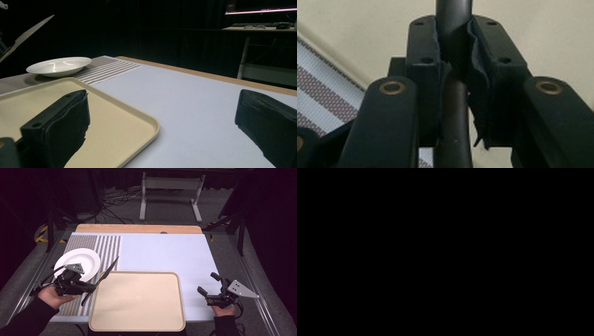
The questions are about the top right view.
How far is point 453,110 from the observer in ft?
0.35

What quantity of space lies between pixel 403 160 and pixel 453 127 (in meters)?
0.05

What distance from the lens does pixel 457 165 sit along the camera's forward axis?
0.349ft

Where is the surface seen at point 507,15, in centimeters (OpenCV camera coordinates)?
(4.8, -5.3, 23.2)

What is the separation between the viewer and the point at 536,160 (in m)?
0.08

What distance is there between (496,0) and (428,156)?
0.13 metres

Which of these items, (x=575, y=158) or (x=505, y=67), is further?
(x=505, y=67)

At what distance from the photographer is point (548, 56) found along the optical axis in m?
0.24

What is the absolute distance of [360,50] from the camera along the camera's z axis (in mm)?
200

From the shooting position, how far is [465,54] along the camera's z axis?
0.11 meters

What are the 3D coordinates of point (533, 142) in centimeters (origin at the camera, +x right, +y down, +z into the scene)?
(2.2, 1.4, 7.7)

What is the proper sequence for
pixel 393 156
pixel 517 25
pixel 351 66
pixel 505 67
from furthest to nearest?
pixel 517 25 → pixel 351 66 → pixel 505 67 → pixel 393 156

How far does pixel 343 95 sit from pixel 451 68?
0.11 metres

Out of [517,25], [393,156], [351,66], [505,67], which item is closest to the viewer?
[393,156]

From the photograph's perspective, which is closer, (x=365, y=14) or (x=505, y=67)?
(x=505, y=67)

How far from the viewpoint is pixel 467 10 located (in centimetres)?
10.4

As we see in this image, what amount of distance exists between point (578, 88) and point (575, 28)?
4.9 cm

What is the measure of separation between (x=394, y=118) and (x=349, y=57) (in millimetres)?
143

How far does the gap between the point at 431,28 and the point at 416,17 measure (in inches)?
4.61

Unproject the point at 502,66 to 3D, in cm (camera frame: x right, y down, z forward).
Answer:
(1.5, -0.5, 8.2)

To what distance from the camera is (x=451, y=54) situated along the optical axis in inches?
4.18

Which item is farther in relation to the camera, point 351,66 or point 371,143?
point 351,66

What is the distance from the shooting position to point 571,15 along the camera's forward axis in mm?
247
